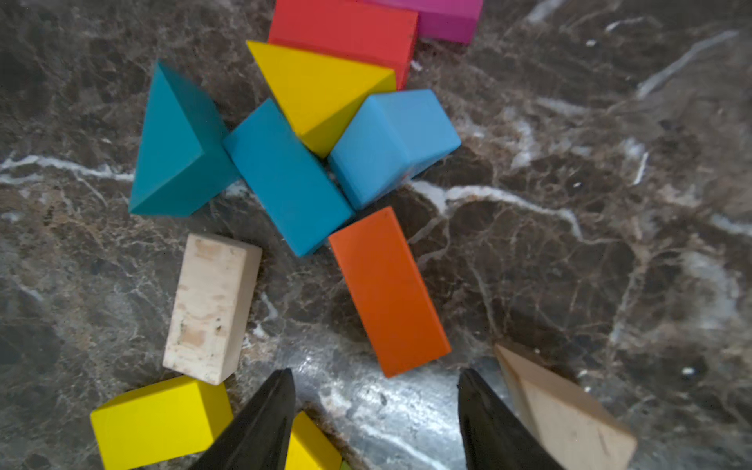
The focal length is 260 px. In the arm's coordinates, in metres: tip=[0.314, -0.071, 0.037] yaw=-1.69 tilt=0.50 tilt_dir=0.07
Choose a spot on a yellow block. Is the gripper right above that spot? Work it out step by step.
Yellow block: at (163, 422)
Going straight down, the gripper lands at: (375, 367)
Gap right in the image ≈ -0.099 m
Gap up in the image ≈ -0.030 m
Image right, in the arm's axes = (cos(yaw), sin(yaw)) = (cos(-1.69), sin(-1.69)) = (-0.119, -0.993)
Image up, in the arm's axes = (-sin(yaw), cos(yaw)) = (0.993, -0.119)
Move = gap right * image right + gap up * image up = -0.099 * (-0.119, -0.993) + (-0.030) * (0.993, -0.119) = (-0.018, 0.102) m
Target = tip + move = (0.314, -0.071) + (-0.018, 0.102) = (0.296, 0.031) m
Distance to move = sqrt((-0.018)^2 + 0.102^2) = 0.104 m
Lined up (within 0.02 m)? 0.104 >= 0.02, so no
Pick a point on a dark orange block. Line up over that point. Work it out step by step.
Dark orange block: at (372, 250)
Going straight down, the gripper lands at: (375, 367)
Gap right in the image ≈ -0.001 m
Gap up in the image ≈ 0.044 m
Image right, in the arm's axes = (cos(yaw), sin(yaw)) = (cos(-1.69), sin(-1.69)) = (-0.119, -0.993)
Image up, in the arm's axes = (-sin(yaw), cos(yaw)) = (0.993, -0.119)
Move = gap right * image right + gap up * image up = -0.001 * (-0.119, -0.993) + 0.044 * (0.993, -0.119) = (0.044, -0.004) m
Target = tip + move = (0.314, -0.071) + (0.044, -0.004) = (0.358, -0.075) m
Distance to move = sqrt(0.044^2 + (-0.004)^2) = 0.044 m
Lined up before the move (within 0.02 m)? 0.044 >= 0.02, so no
